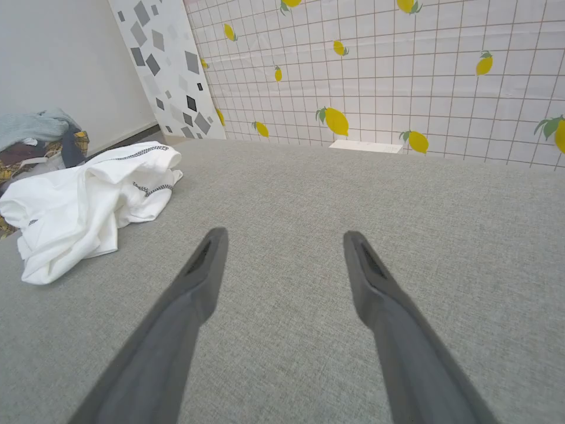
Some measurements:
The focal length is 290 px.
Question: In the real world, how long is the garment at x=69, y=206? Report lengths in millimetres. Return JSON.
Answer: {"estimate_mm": 185}

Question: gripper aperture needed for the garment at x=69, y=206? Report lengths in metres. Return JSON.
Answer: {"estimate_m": 0.098}

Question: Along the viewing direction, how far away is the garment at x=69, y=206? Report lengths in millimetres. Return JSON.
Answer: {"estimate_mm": 337}

